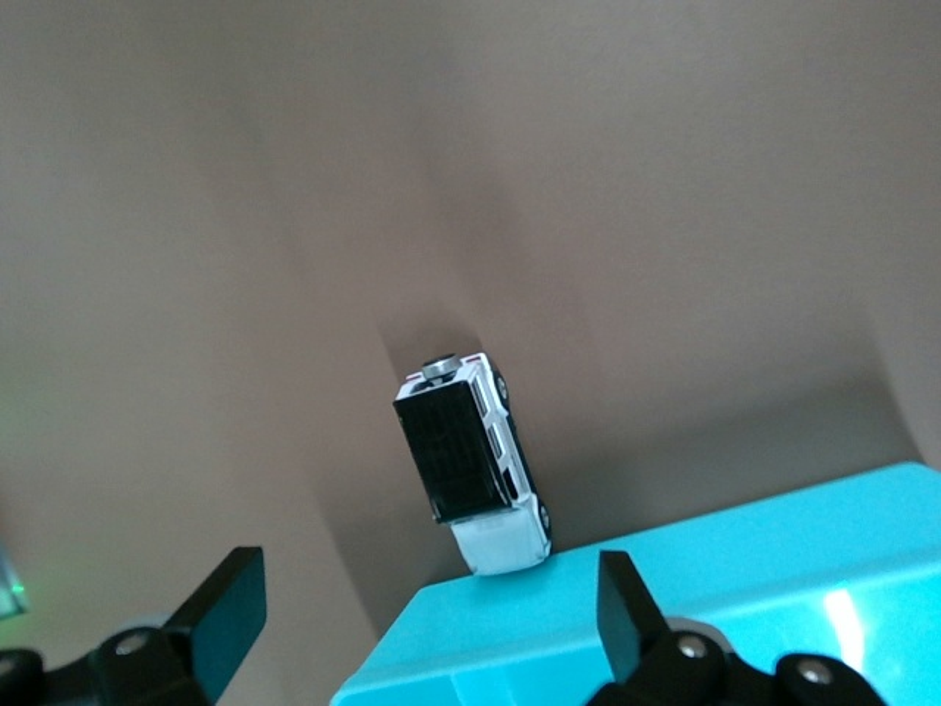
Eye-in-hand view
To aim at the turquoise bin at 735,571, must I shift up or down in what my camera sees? It's down.
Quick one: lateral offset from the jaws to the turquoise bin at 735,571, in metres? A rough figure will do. I'd say 0.12 m to the right.
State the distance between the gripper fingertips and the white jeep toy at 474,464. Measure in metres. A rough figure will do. Something like 0.11 m.
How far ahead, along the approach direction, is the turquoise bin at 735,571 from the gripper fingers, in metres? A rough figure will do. 0.07 m more.
